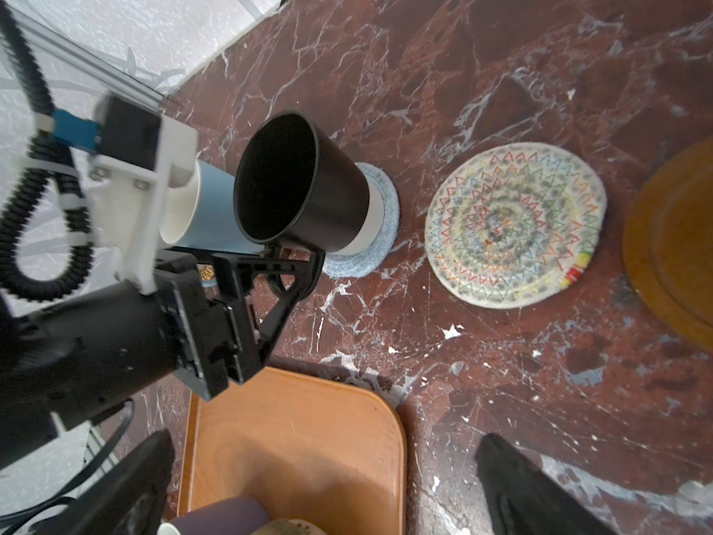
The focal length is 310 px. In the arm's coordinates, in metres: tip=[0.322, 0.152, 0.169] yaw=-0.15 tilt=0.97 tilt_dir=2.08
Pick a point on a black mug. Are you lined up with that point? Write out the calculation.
Black mug: pixel (327, 206)
Where the gripper would land if lowered straight down: (471, 393)
Gap right in the image ~ -0.051 m
Gap up in the image ~ 0.114 m
Image right, in the arm's axes = (cos(yaw), sin(yaw)) = (cos(-0.15), sin(-0.15)) = (0.989, -0.149)
Image up, in the arm's axes = (-sin(yaw), cos(yaw)) = (0.149, 0.989)
Move = gap right * image right + gap up * image up = -0.051 * (0.989, -0.149) + 0.114 * (0.149, 0.989) = (-0.033, 0.120) m
Target = tip + move = (0.322, 0.152) + (-0.033, 0.120) = (0.289, 0.272) m
Distance to move = sqrt((-0.033)**2 + 0.120**2) = 0.124 m
Lined up (within 0.02 m)? 0.124 >= 0.02, so no
